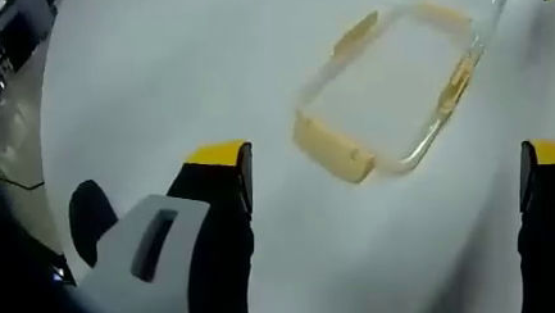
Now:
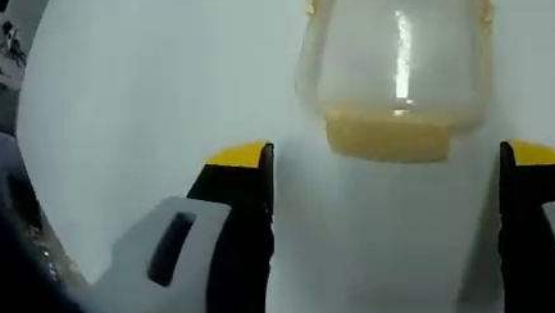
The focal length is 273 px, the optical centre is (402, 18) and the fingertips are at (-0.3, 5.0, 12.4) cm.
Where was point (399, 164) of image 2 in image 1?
[327, 172]
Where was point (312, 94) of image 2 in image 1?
[302, 103]
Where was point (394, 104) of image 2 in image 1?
[348, 130]
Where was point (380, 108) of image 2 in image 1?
[336, 127]
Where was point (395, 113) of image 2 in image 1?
[344, 135]
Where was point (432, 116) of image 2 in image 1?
[366, 148]
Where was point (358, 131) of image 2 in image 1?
[313, 135]
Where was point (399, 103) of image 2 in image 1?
[350, 131]
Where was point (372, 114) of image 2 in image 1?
[328, 128]
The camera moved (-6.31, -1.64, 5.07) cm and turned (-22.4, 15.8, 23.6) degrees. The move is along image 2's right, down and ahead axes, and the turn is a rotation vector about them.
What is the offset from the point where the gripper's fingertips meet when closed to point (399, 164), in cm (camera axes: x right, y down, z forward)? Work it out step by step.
In image 1: (327, 172)
Lens distortion: noticeable, but triangulation still works here
Corrected for the turn = (327, 172) rotated by (22.4, -15.8, -23.6) degrees = (303, 90)
Shift in x = 303 - 399 = -96 px
Pixels from centre = 303 - 402 = -99 px
Depth = (focal length × move right - pixels from centre × move ahead) / shift = (273 × (-6.31) - (-99) × 5.07) / (-96) = (-1722.63 - (-501.93)) / (-96) = -1220.7 / (-96) = 12.7 cm
Right of the camera ≈ -0.2 cm
Down from the camera ≈ 7.6 cm
From the fingertips = (right, down, depth) - fingertips = (-0.2, 7.6, 12.7) - (-0.3, 5.0, 12.4) = (0.1, 2.6, 0.3) cm
Between the fingers? no
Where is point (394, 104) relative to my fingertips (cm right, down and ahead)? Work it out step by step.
In image 1: (348, 130)
Lens distortion: small
Corrected for the turn = (348, 130) rotated by (22.4, -15.8, -23.6) degrees = (303, 51)
Shift in x = 303 - 394 = -91 px
Pixels from centre = 303 - 402 = -99 px
Depth = (focal length × move right - pixels from centre × move ahead) / shift = (273 × (-6.31) - (-99) × 5.07) / (-91) = (-1722.63 - (-501.93)) / (-91) = -1220.7 / (-91) = 13.4 cm
Right of the camera ≈ -0.4 cm
Down from the camera ≈ 4.4 cm
From the fingertips = (right, down, depth) - fingertips = (-0.4, 4.4, 13.4) - (-0.3, 5.0, 12.4) = (-0.1, -0.6, 1.0) cm
Between the fingers? maybe
